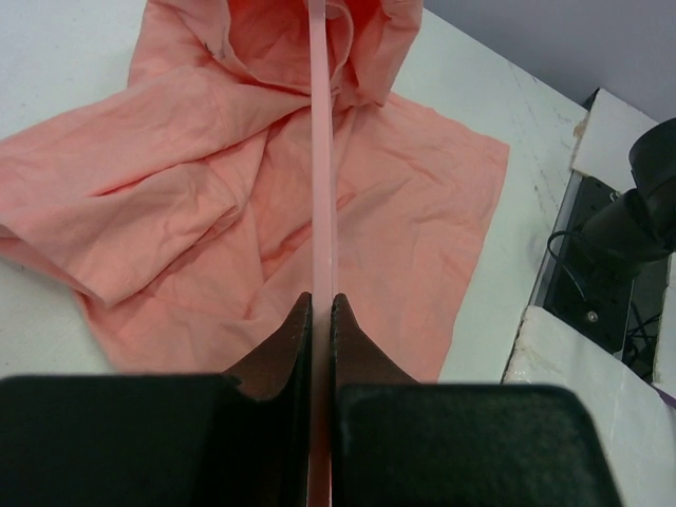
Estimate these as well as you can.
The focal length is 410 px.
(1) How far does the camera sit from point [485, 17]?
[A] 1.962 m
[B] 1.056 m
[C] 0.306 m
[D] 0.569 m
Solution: D
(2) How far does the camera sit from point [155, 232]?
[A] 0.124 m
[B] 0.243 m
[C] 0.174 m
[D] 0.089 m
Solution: B
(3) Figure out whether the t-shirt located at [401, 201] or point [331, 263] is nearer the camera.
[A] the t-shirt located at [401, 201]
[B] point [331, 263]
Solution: B
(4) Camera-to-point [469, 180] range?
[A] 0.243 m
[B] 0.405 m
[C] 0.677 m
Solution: B
